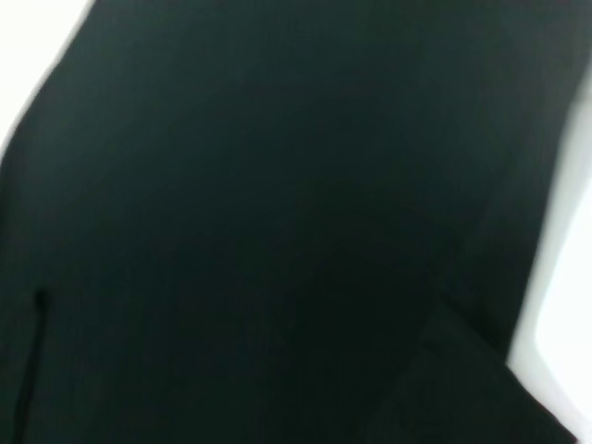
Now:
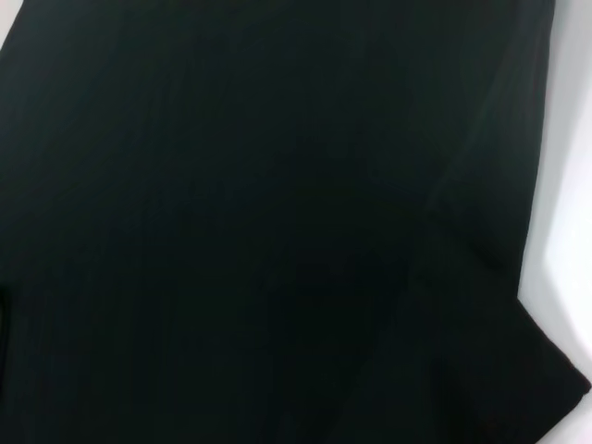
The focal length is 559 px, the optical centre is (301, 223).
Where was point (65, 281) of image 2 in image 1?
[102, 295]
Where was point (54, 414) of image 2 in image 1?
[83, 418]
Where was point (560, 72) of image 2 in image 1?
[571, 173]
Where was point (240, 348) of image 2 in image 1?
[259, 382]
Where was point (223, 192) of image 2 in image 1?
[256, 234]
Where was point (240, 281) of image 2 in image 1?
[265, 320]
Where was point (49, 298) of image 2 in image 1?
[87, 308]
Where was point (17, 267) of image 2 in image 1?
[58, 275]
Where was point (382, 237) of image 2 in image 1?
[397, 299]
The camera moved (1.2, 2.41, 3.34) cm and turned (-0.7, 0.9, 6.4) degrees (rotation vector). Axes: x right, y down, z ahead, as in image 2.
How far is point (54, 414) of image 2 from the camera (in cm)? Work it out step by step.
Match in image 1: (83, 418)
Lens distortion: small
Corrected for the turn = (83, 418) rotated by (0.7, -0.9, -6.4) degrees = (97, 435)
Disparity in x = 97 - 54 = 43 px
Pixels from centre = 97 - 301 = -204 px
Depth = (focal length * move right - pixels from centre * move ahead) / disparity = (559 * 1.2 - (-204) * 3.34) / 43 = (670.8 - (-681.36)) / 43 = 1352.16 / 43 = 31.4 cm
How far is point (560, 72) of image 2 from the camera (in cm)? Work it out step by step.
Match in image 1: (571, 173)
Lens distortion: small
Corrected for the turn = (571, 173) rotated by (0.7, -0.9, -6.4) degrees = (553, 137)
Disparity in y = 137 - 72 = 65 px
Pixels from centre = 137 - 223 = -86 px
Depth = (focal length * move down - pixels from centre * move ahead) / disparity = (559 * 2.41 - (-86) * 3.34) / 65 = (1347.19 - (-287.24)) / 65 = 1634.43 / 65 = 25.1 cm
